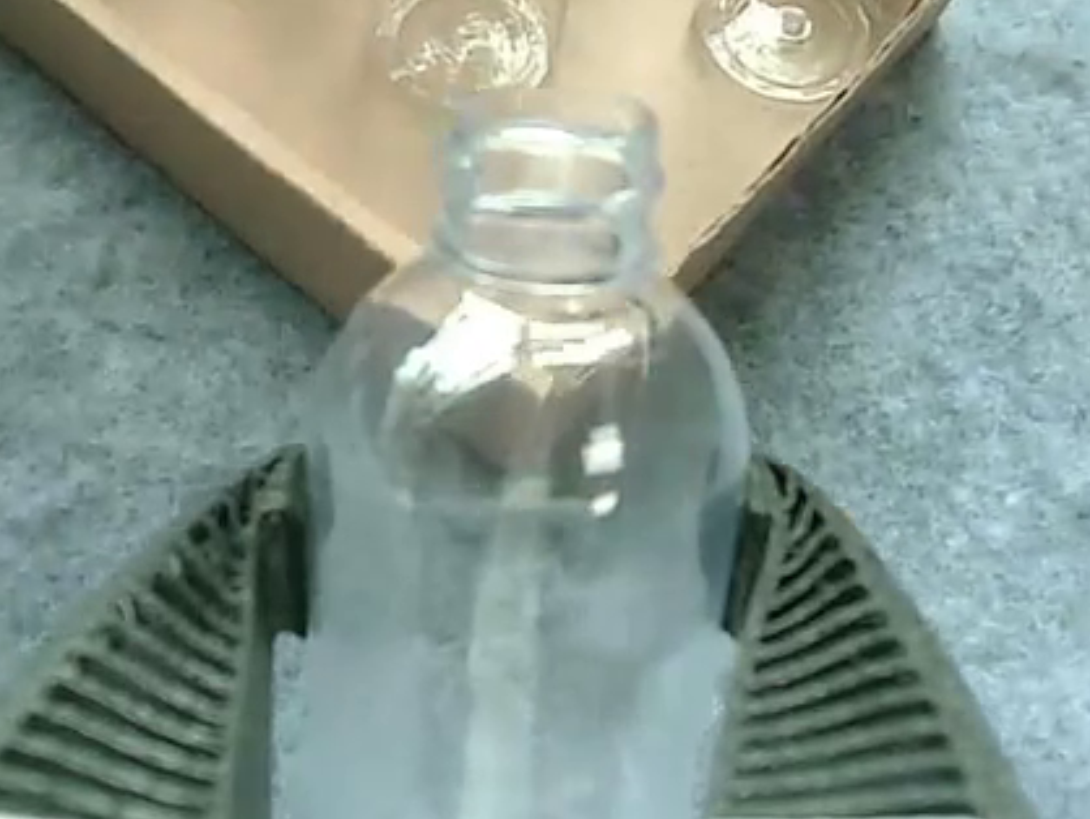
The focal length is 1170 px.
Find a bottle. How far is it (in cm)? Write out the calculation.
Position in the image: (499, 632)
Opposite edges: (317, 481), (739, 498)
Size in the image = sqrt((739 - 317)**2 + (498 - 481)**2) = 422 px
True size ~ 4.2 cm
Depth = focal length * true size / size in the image = 1170 * 4.2 / 422 = 11.6 cm
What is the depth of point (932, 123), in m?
0.26
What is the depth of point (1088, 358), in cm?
23.2
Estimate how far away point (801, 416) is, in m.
0.22
